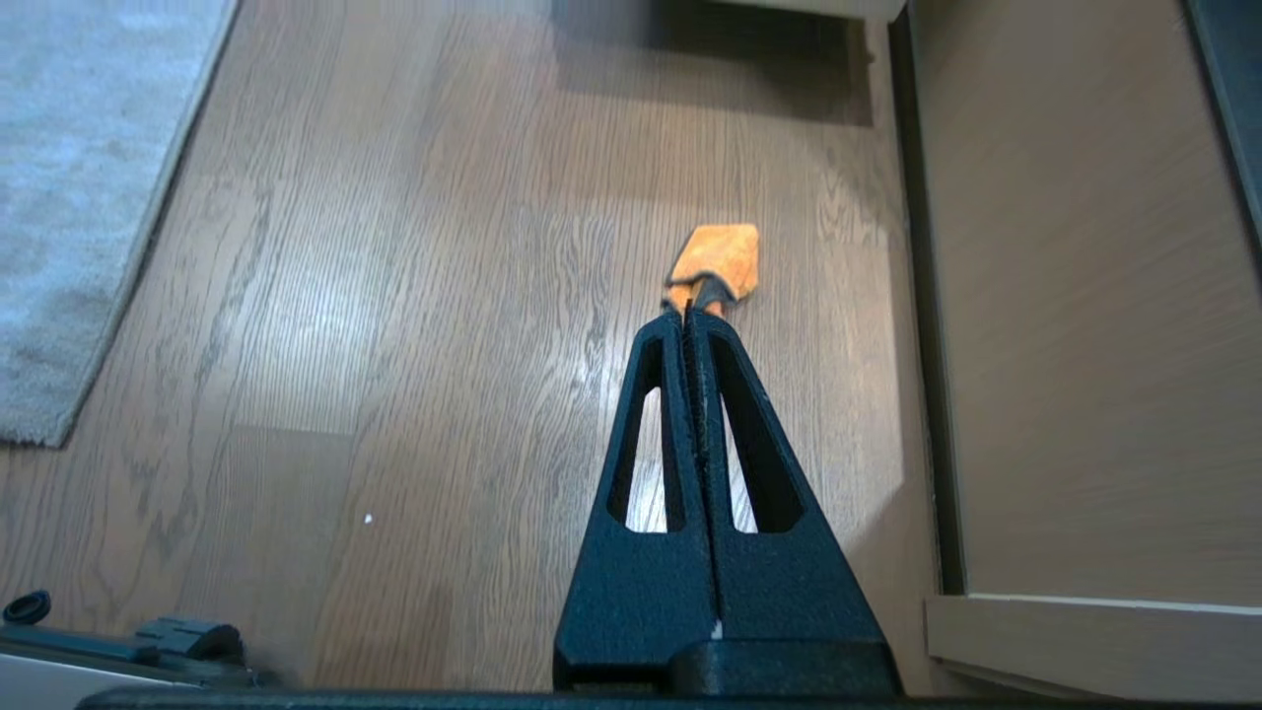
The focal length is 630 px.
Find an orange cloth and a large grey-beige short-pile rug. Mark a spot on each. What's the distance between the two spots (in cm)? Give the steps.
Orange cloth: at (721, 249), depth: about 76.3 cm
Large grey-beige short-pile rug: at (106, 60), depth: about 78.6 cm
Offset in the image plane: about 80.3 cm
Depth offset = 78.6 - 76.3 = 2.3 cm
Straight-line distance = sqrt(offset in the image plane^2 + depth offset^2) = sqrt(80.3^2 + 2.3^2) = 80.3 cm
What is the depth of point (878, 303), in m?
0.795
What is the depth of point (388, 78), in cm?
83.1
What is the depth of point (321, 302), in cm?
71.9
